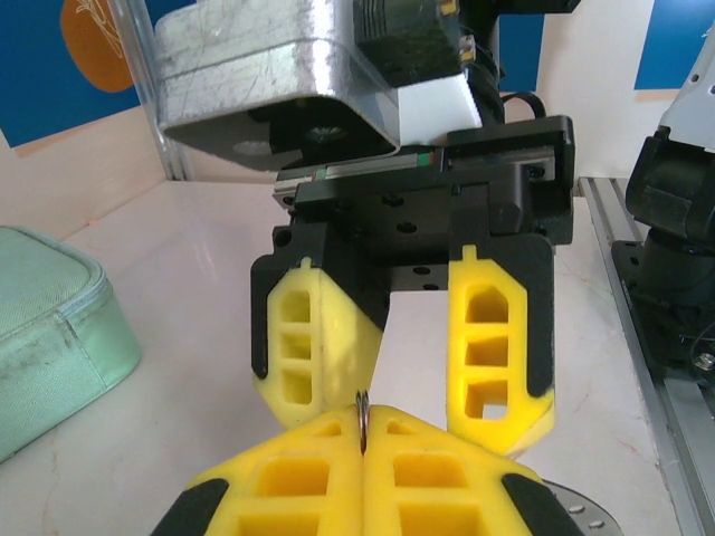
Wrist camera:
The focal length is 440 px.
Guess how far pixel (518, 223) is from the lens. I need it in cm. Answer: About 10.9 cm.
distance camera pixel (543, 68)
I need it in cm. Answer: Depth: 60.0 cm.
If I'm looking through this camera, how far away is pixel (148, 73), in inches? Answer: About 30.2 in from the camera.
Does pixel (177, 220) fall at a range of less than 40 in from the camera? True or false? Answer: true
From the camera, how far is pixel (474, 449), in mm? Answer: 73 mm.
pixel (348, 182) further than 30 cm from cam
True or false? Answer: false
